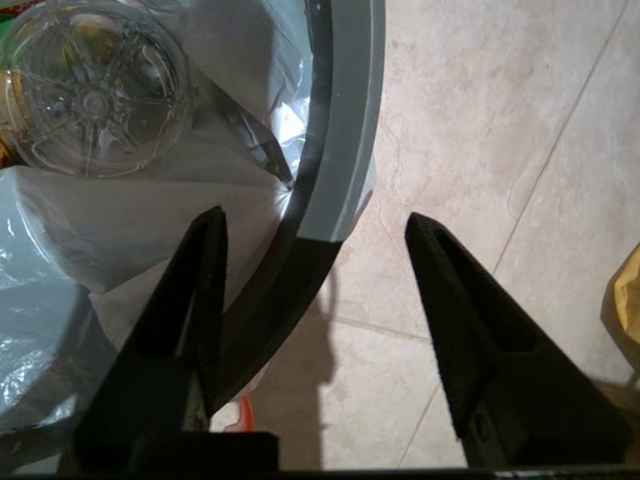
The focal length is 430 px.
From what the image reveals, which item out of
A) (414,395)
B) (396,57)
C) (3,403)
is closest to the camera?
(3,403)

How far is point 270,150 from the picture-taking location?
12.1 centimetres

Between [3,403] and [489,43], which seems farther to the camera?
[489,43]

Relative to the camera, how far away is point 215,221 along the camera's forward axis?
0.315ft

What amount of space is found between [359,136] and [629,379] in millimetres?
671

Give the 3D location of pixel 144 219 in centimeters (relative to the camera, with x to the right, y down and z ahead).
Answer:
(-5.2, -0.6, 12.3)

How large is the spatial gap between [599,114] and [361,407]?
0.403 metres

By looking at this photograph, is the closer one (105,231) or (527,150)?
(105,231)

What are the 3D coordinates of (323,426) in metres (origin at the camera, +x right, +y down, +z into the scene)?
(0.002, 0.217, 0.503)

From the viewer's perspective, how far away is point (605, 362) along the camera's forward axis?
58.4cm

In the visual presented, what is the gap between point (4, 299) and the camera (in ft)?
0.374

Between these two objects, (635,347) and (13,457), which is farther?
(635,347)

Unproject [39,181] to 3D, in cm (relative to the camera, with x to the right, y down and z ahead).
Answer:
(-8.2, -1.7, 11.9)

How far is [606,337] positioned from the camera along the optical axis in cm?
57.0

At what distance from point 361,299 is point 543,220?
219mm

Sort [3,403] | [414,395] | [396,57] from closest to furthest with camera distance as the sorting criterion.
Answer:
1. [3,403]
2. [396,57]
3. [414,395]

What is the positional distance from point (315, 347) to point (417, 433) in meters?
0.187

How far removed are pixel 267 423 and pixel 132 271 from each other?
412mm

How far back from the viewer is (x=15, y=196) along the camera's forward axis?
114mm

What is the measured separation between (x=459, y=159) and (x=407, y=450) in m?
0.358

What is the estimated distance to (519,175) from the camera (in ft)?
1.528

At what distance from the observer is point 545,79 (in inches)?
17.07

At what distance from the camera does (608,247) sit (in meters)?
0.526
